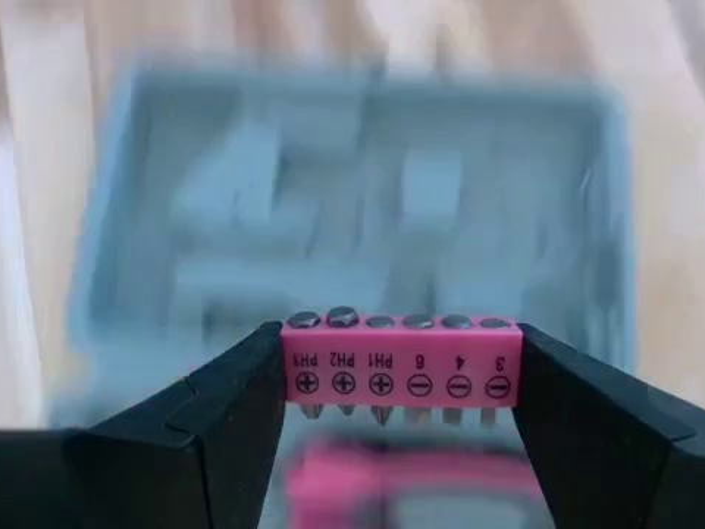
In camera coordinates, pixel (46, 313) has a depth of 7.6 inches.
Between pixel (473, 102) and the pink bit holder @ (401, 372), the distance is 5.9 inches.
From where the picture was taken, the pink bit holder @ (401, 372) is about 3.7 inches away.
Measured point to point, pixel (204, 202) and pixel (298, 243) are 1.6 inches apart.
